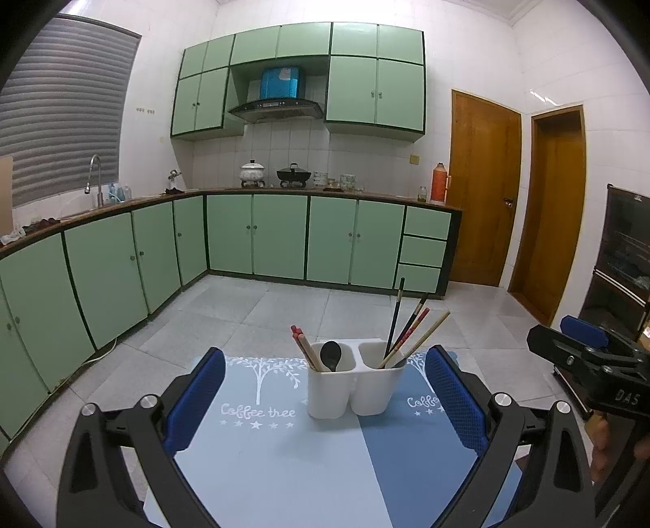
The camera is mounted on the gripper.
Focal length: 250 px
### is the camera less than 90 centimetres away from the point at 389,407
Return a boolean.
true

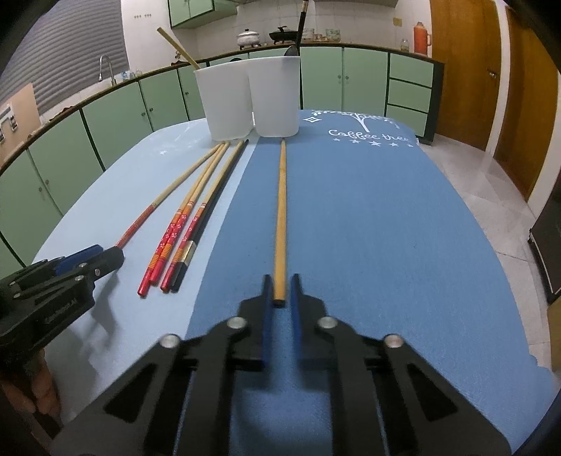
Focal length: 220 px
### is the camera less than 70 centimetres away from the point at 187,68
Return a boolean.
false

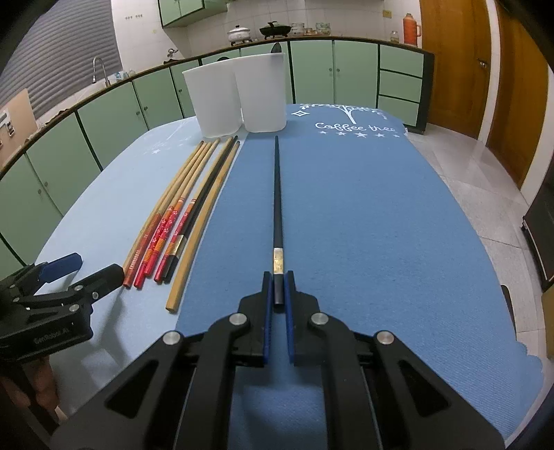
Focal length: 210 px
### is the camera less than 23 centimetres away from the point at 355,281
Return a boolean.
true

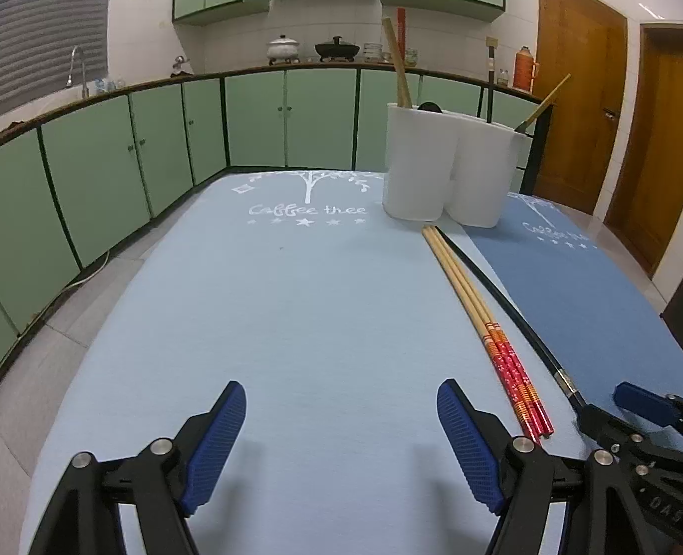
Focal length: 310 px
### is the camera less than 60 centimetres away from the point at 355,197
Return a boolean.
true

